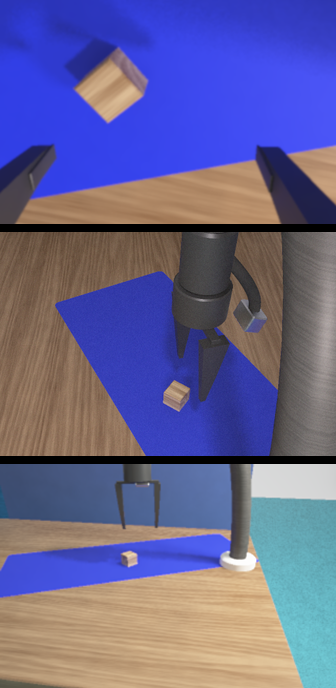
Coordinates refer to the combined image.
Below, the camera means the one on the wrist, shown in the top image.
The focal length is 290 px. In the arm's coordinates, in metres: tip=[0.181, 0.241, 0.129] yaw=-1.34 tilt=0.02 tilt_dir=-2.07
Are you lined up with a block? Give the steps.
Block: at (112, 85)
Where the gripper would land: (165, 71)
Gap right in the picture ~ -0.030 m
Gap up in the picture ~ 0.001 m
Picture right, in the arm's axes = (cos(yaw), sin(yaw)) = (cos(-1.34), sin(-1.34)) = (0.229, -0.973)
Picture up, in the arm's axes = (-sin(yaw), cos(yaw)) = (0.973, 0.229)
Move = gap right * picture right + gap up * picture up = -0.030 * (0.229, -0.973) + 0.001 * (0.973, 0.229) = (-0.006, 0.029) m
Goal = tip + move = (0.181, 0.241) + (-0.006, 0.029) = (0.175, 0.270) m
Distance to move = sqrt((-0.006)**2 + 0.029**2) = 0.030 m
Lined up (within 0.02 m)? 0.030 >= 0.02, so no
